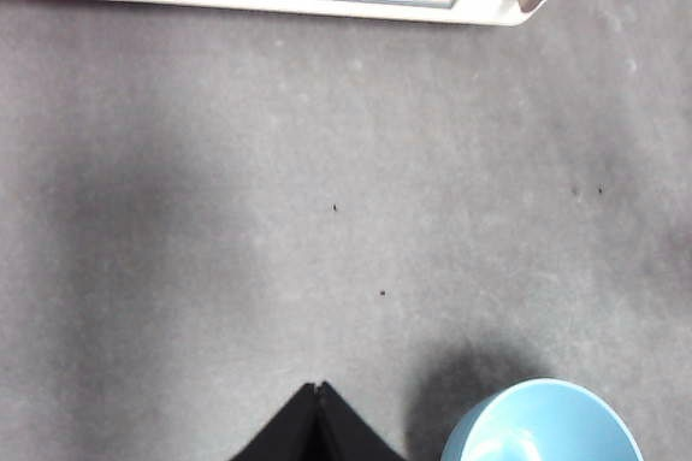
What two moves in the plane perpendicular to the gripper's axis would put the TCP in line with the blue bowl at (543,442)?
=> 13.9 centimetres to the right, 13.5 centimetres down
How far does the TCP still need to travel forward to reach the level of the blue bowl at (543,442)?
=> 17.8 centimetres
